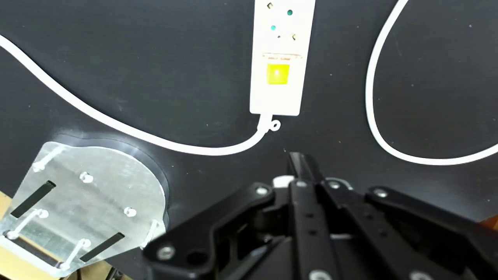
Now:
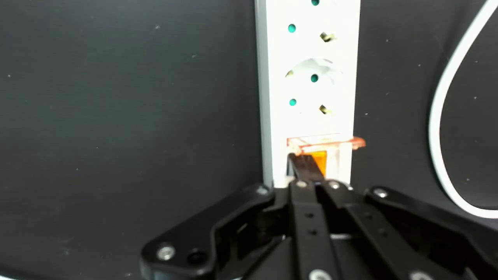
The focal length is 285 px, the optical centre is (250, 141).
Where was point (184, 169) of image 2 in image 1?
[202, 77]
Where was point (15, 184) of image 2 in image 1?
[100, 57]
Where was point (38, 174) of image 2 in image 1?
[114, 54]
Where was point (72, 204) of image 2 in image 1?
[130, 79]
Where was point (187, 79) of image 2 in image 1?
[218, 18]
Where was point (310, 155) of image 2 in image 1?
moved
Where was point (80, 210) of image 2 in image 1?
[134, 84]
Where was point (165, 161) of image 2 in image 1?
[192, 68]
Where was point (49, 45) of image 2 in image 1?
out of view
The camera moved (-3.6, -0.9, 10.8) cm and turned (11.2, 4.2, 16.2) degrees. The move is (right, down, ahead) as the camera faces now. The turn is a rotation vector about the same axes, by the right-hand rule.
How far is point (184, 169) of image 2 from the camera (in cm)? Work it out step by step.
Same point in image 1: (202, 77)
Lens distortion: small
With the camera's turn undone = (202, 77) rotated by (-11.2, -4.2, -16.2) degrees = (173, 151)
Disparity in y = 151 − 169 = -18 px
Pixels from centre = 151 − 141 = 10 px
Depth = (focal length × move down − pixels from centre × move ahead) / disparity = (285 × (-0.9) − 10 × 10.8) / (-18) = (-256.5 − 108) / (-18) = -364.5 / (-18) = 20.2 cm
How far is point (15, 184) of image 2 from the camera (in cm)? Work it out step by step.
Same point in image 1: (100, 57)
Lens distortion: small
With the camera's turn undone = (100, 57) rotated by (-11.2, -4.2, -16.2) degrees = (66, 160)
Disparity in x = 66 − 15 = 51 px
Pixels from centre = 66 − 250 = -184 px
Depth = (focal length × move right − pixels from centre × move ahead) / disparity = (285 × (-3.6) − (-184) × 10.8) / 51 = (-1026 − (-1987.2)) / 51 = 961.2 / 51 = 18.8 cm
